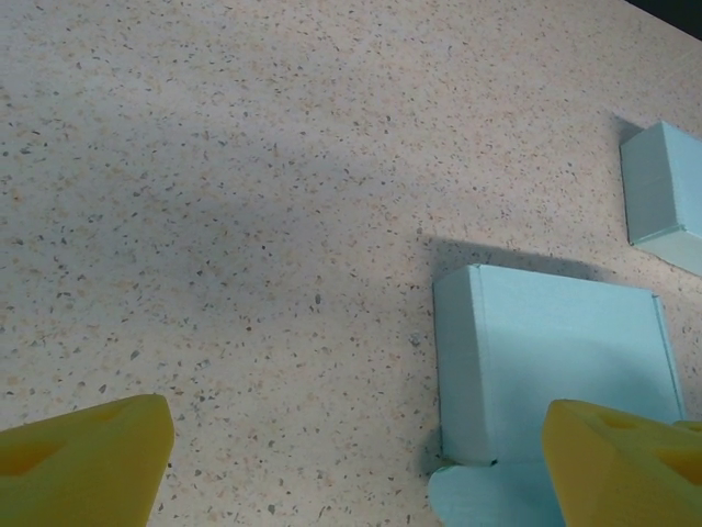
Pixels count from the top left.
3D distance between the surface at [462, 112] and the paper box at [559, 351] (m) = 0.190
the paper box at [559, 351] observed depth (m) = 0.241
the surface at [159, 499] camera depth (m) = 0.185
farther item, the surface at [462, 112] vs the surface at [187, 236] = surface at [462, 112]
